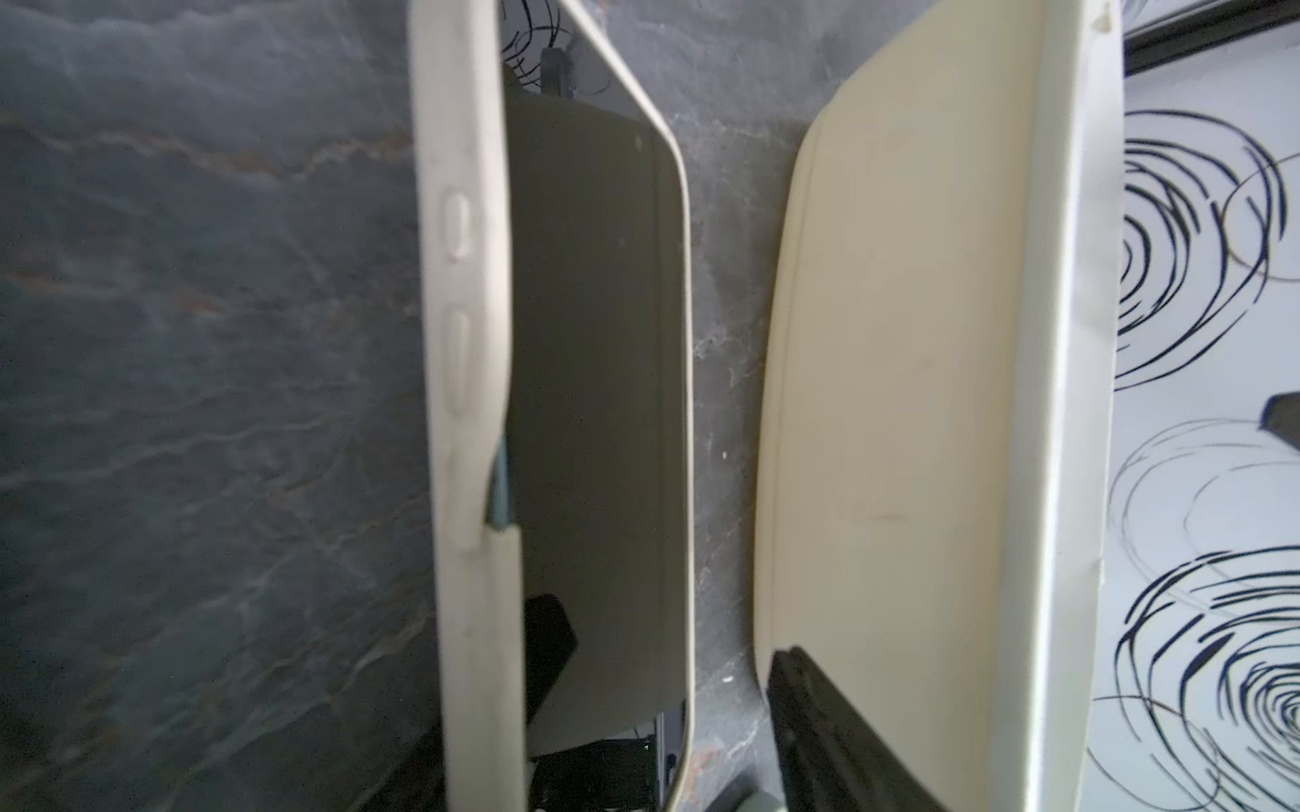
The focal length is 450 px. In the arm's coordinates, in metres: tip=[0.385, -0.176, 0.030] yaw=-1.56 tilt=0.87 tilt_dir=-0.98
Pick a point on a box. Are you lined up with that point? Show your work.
Box: at (900, 352)
Going straight down, the gripper lands at: (585, 630)
Offset right in the picture: about 0.053 m
Offset up in the picture: about 0.062 m
Picture right, in the arm's axes = (cos(yaw), sin(yaw)) = (cos(-1.56), sin(-1.56)) = (0.011, -1.000)
Picture up, in the arm's axes = (-sin(yaw), cos(yaw)) = (1.000, 0.011)
Move = offset right * picture right + offset up * picture up = 0.053 * (0.011, -1.000) + 0.062 * (1.000, 0.011) = (0.063, -0.052) m
New position = tip + move = (0.385, -0.176) + (0.063, -0.052) = (0.448, -0.228) m
Length of the move = sqrt(0.063^2 + (-0.052)^2) = 0.082 m
Lined up (within 0.02 m)? 0.082 >= 0.02, so no
